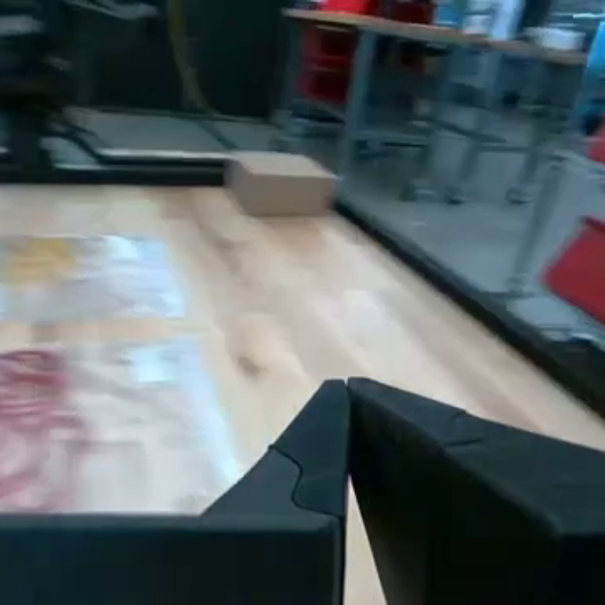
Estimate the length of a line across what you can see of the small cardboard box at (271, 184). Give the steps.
Real size ≈ 13.3 cm
Edge pixels: (229, 184), (335, 184)
Size in the image = 335 − 229 = 106 px
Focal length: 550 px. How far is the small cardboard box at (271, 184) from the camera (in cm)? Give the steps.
Depth = focal length × real size ÷ size in the image = 550 × 13.3 ÷ 106 = 69.0 cm
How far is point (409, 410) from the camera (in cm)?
8.1
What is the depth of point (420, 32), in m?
2.730
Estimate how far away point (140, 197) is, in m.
0.642
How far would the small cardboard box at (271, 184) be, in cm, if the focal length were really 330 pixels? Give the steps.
Depth = focal length × real size ÷ size in the image = 330 × 13.3 ÷ 106 = 41.4 cm
